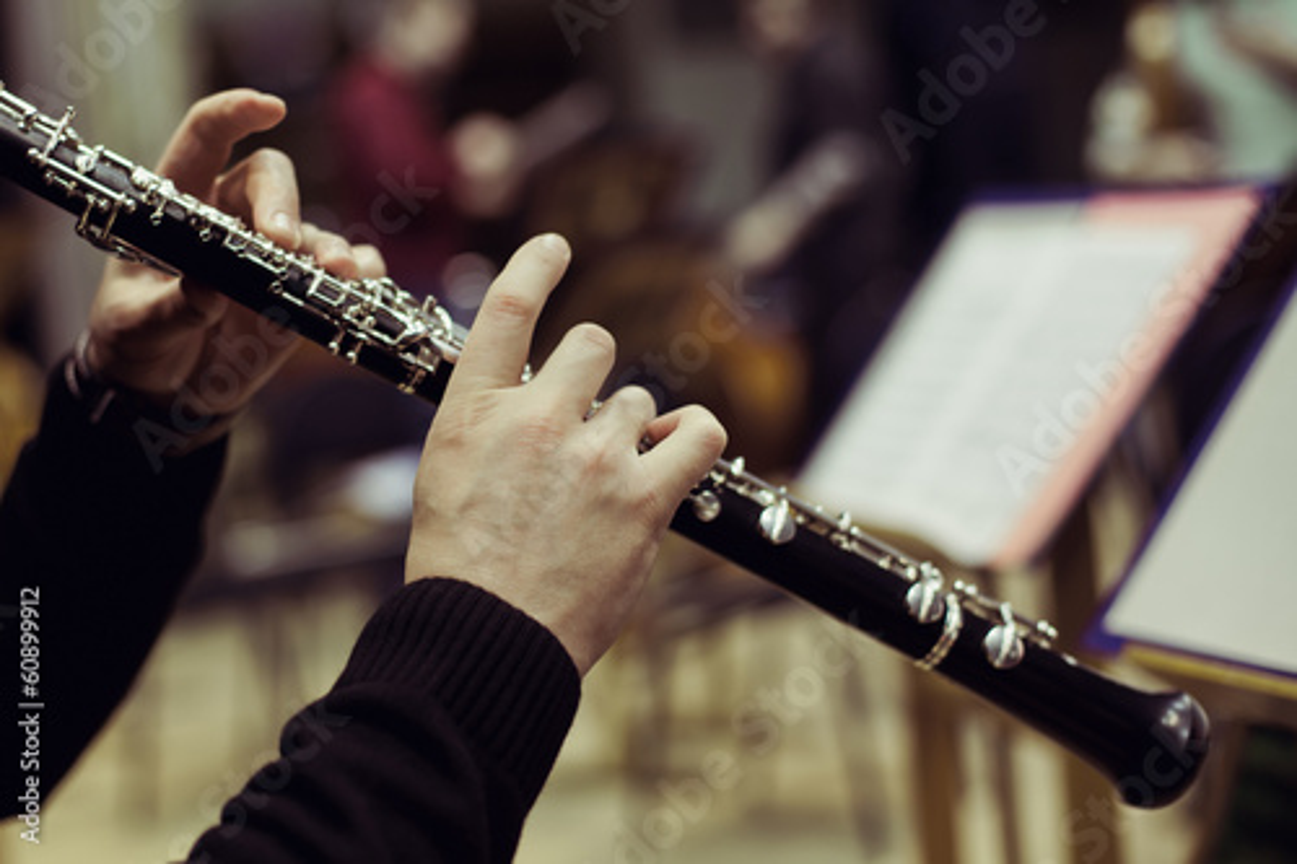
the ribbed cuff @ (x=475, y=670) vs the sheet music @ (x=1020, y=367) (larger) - the sheet music
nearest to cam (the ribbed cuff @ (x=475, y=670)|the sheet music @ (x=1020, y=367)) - the ribbed cuff
